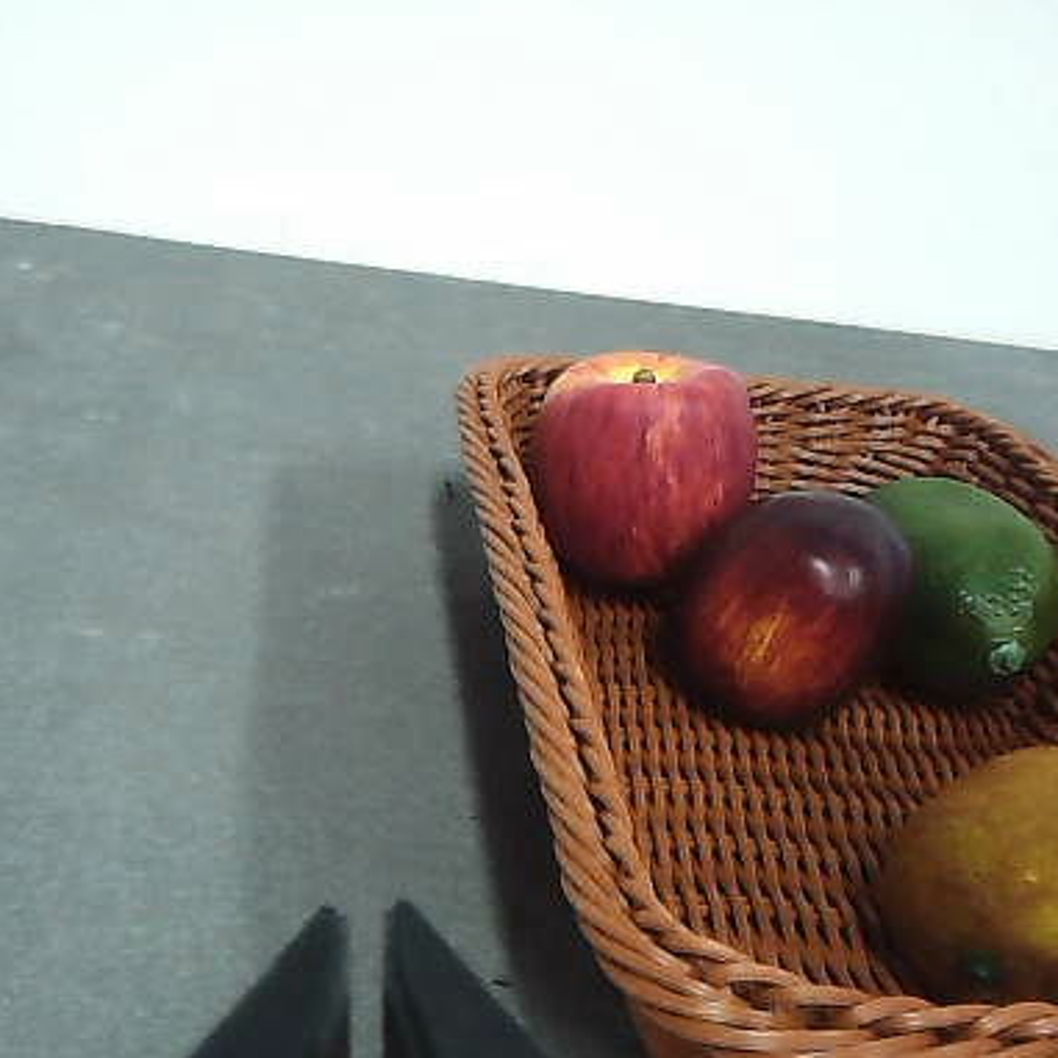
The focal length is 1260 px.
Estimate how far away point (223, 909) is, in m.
0.29
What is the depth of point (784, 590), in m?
0.33
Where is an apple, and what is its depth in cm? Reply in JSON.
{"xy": [645, 462], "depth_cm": 37.0}
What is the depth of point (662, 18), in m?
0.66
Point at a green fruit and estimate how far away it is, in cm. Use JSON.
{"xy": [967, 581], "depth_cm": 35.1}
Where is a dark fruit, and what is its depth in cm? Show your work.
Location: (787, 603)
Opposite edges: (703, 694), (882, 515)
Span in pixels = √((882 − 703)² + (694 − 515)²) = 253 px
Physical span ≈ 6.8 cm
Depth = focal length × physical span ÷ span in pixels = 1260 × 6.8 ÷ 253 = 33.9 cm
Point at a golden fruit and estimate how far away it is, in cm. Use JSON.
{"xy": [1051, 876], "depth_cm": 25.1}
